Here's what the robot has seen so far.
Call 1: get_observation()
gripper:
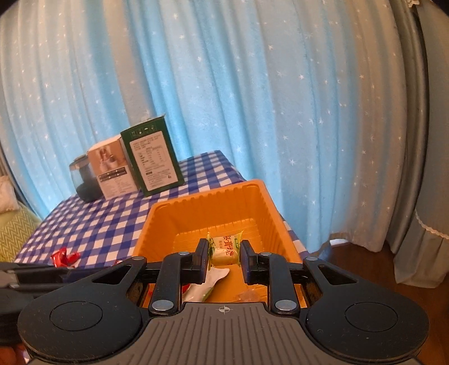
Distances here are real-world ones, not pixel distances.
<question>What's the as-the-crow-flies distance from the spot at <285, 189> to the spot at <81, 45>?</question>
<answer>approx. 1.193 metres</answer>
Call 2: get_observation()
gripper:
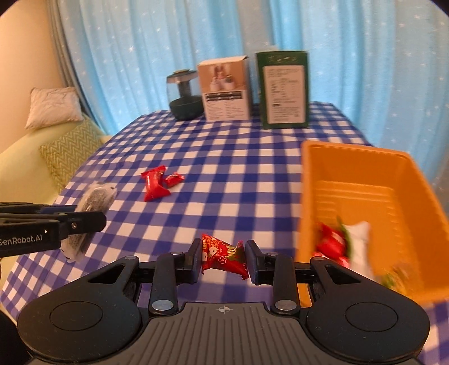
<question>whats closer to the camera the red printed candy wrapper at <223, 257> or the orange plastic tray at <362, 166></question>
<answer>the red printed candy wrapper</answer>
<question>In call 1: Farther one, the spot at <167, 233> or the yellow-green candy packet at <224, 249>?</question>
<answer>the spot at <167, 233></answer>
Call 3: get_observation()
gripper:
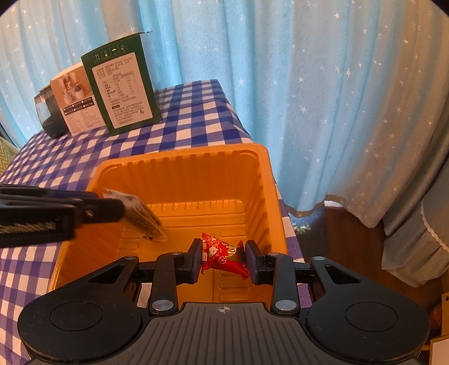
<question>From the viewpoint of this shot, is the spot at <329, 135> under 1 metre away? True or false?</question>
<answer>true</answer>
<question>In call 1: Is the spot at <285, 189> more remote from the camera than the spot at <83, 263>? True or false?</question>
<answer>true</answer>
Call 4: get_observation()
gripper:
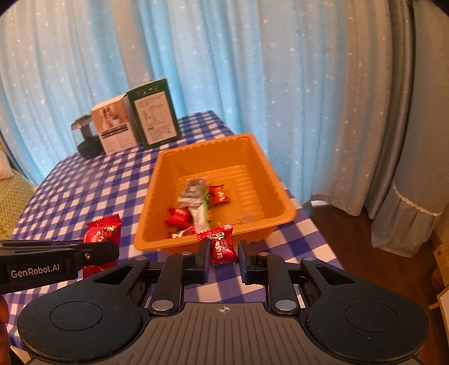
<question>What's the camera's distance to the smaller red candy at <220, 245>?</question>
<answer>approx. 0.138 metres</answer>
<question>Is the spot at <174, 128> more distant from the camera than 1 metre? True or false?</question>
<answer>false</answer>
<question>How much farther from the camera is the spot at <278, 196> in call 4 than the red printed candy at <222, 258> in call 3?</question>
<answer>0.153 metres</answer>
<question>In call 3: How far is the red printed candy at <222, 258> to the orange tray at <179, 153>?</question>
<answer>approx. 0.146 metres</answer>
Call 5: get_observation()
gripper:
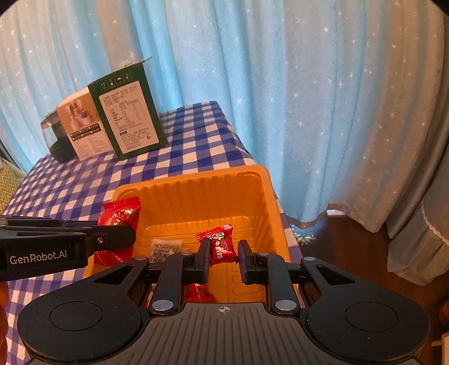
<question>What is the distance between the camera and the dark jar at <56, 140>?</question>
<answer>approx. 0.518 metres</answer>
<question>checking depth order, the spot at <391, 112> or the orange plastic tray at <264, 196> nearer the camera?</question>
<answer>the orange plastic tray at <264, 196></answer>
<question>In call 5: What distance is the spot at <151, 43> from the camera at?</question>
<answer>approx. 0.567 metres</answer>
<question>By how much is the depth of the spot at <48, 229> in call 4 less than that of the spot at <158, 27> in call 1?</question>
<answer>0.224 metres</answer>
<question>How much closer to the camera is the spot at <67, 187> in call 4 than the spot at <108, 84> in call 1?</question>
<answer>0.217 metres</answer>
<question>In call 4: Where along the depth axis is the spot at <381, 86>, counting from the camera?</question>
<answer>approx. 0.671 metres</answer>
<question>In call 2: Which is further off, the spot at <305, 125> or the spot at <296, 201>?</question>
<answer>the spot at <305, 125></answer>
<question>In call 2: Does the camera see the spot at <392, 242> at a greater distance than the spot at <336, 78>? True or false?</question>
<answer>false</answer>
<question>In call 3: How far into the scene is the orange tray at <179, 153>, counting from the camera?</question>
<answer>approx. 0.235 metres</answer>
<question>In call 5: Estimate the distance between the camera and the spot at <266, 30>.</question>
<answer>approx. 0.489 metres</answer>
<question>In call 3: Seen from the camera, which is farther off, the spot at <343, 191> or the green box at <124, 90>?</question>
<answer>the spot at <343, 191></answer>
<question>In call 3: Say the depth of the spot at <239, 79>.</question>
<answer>approx. 0.646 metres</answer>
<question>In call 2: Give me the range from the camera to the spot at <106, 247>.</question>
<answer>approx. 0.297 metres</answer>
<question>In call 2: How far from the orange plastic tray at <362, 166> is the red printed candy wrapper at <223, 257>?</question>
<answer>approx. 0.307 metres</answer>
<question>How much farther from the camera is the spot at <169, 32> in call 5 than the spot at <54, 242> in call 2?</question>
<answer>0.388 metres</answer>
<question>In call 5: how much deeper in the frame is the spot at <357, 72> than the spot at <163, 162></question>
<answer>approx. 0.120 metres</answer>
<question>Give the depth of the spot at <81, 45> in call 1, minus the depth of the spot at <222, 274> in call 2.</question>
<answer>0.366 metres</answer>
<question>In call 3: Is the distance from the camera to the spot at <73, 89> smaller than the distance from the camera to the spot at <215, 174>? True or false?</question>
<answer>false</answer>
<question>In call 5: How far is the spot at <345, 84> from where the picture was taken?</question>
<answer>approx. 0.566 metres</answer>
